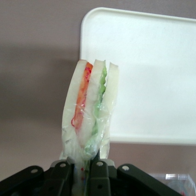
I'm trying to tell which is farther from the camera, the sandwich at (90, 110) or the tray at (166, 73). The tray
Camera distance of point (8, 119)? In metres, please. 0.344 m
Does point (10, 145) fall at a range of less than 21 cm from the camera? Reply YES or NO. NO
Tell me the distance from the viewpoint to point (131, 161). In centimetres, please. 38.7 cm
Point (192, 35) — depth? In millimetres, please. 287 mm
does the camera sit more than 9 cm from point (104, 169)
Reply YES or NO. YES
